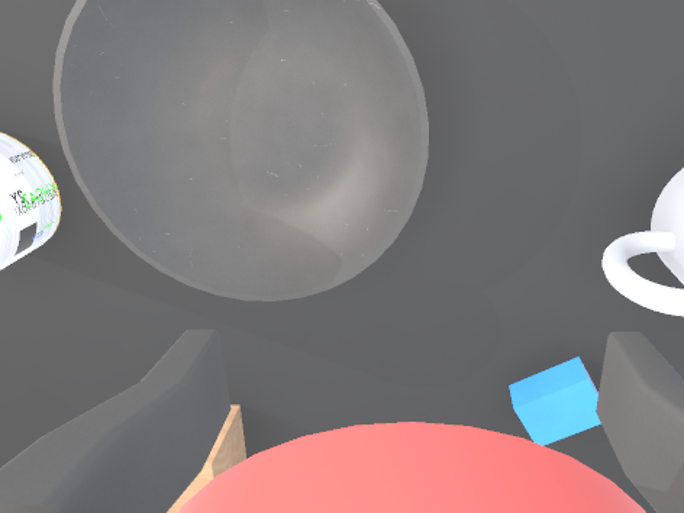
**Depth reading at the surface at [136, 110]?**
25.1 cm

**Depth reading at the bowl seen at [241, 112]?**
25.2 cm

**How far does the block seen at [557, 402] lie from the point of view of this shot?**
27.7 cm

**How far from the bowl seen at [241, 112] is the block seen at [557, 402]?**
21.8 cm

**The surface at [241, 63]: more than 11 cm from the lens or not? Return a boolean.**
True

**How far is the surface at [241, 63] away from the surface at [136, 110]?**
5.2 cm

